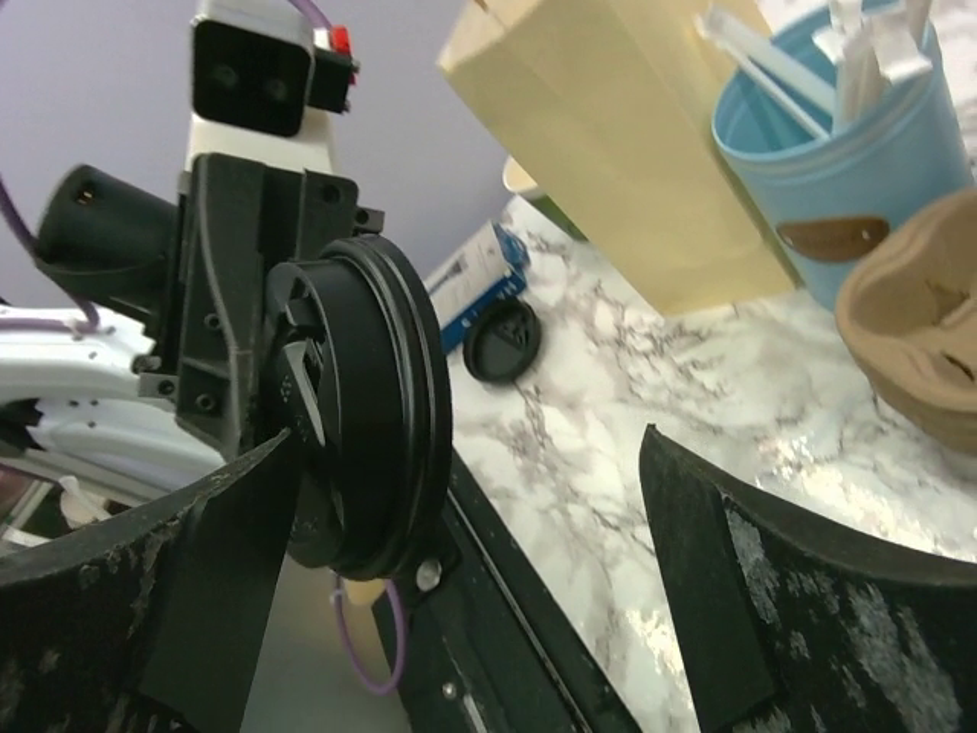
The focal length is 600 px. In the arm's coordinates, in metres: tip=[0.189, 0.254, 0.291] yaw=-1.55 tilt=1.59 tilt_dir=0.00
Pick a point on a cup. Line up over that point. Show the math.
Cup: pixel (832, 197)
Where the gripper would land: (468, 448)
Offset right in the image ≈ 0.111 m
Offset up in the image ≈ 0.184 m
Image right, in the arm's axes = (cos(yaw), sin(yaw)) = (cos(-1.55), sin(-1.55)) = (0.021, -1.000)
Image up, in the arm's axes = (-sin(yaw), cos(yaw)) = (1.000, 0.021)
Move = offset right × image right + offset up × image up = 0.111 × (0.021, -1.000) + 0.184 × (1.000, 0.021) = (0.186, -0.107) m
Target = tip + move = (0.189, 0.254) + (0.186, -0.107) = (0.375, 0.147) m
Distance to move = √(0.186² + (-0.107)²) = 0.215 m
Lined up before moving (within 0.02 m)? 0.215 ≥ 0.02, so no
